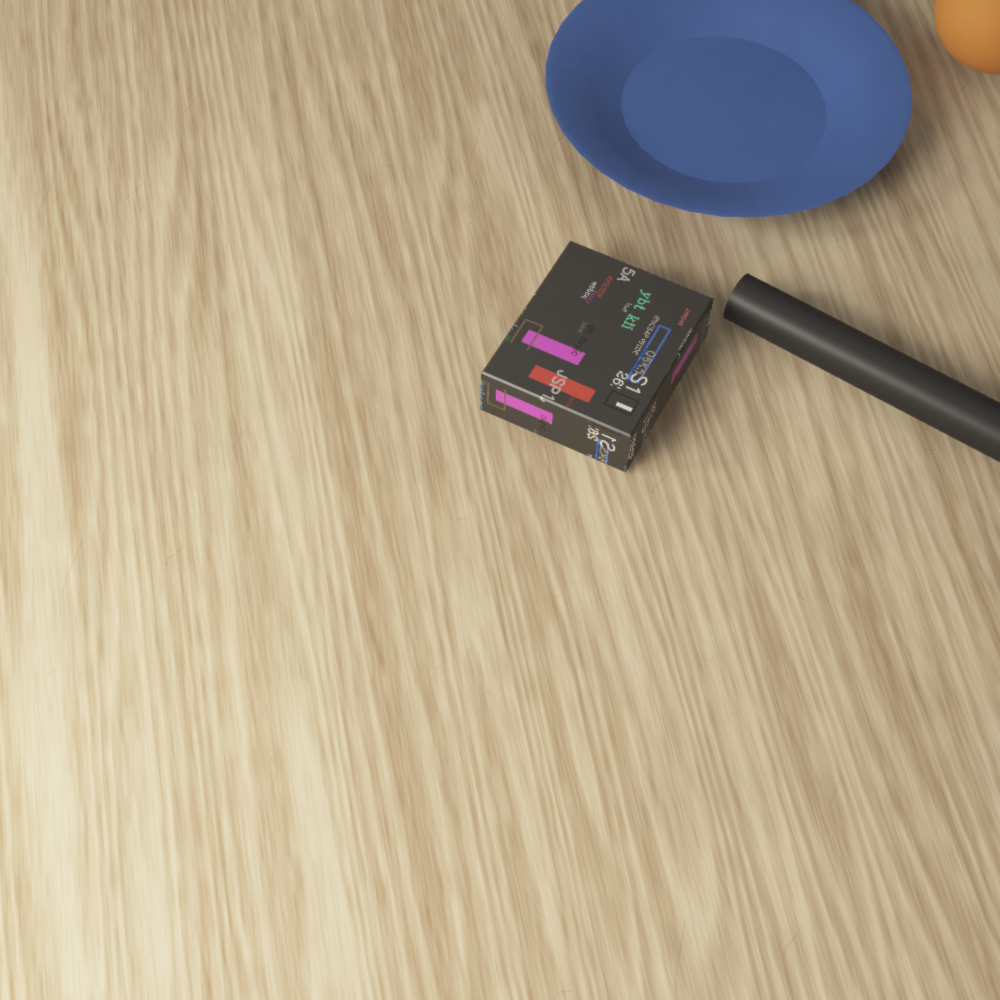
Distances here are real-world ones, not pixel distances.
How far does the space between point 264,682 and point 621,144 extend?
13.93 inches

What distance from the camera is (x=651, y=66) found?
39.28 inches

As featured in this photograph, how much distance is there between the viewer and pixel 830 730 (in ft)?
2.565

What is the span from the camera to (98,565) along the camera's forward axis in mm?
819

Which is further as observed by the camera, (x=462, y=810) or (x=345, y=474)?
(x=345, y=474)

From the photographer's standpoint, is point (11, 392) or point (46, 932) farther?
point (11, 392)

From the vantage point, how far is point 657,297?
0.874 meters

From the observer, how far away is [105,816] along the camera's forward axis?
29.62 inches

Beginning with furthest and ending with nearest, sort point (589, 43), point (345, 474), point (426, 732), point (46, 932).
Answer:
point (589, 43), point (345, 474), point (426, 732), point (46, 932)

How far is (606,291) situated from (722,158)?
134 mm

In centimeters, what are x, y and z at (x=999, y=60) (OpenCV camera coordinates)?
(26.4, -23.3, 97.4)

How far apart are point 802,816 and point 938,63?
462 mm

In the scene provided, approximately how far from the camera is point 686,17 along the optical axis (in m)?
1.013

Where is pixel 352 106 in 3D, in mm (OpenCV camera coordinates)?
(-79, -210, 981)

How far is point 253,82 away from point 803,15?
0.302 metres

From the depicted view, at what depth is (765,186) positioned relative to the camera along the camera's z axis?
0.946 metres

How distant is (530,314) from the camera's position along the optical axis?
2.843ft

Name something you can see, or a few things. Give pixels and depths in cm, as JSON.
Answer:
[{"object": "plate", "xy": [730, 100], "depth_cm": 98.5}]
